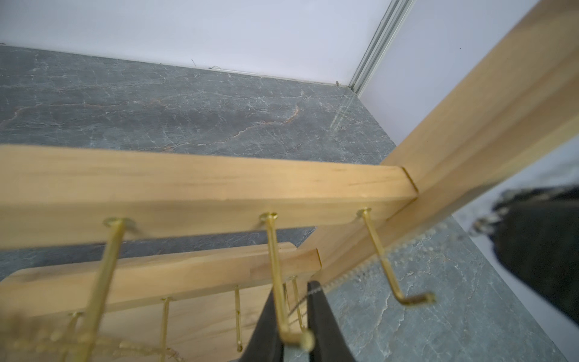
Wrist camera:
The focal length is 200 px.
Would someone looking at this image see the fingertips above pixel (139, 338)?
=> yes
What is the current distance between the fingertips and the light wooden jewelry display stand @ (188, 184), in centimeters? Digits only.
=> 6.7
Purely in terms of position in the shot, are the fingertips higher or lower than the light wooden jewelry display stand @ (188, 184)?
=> lower
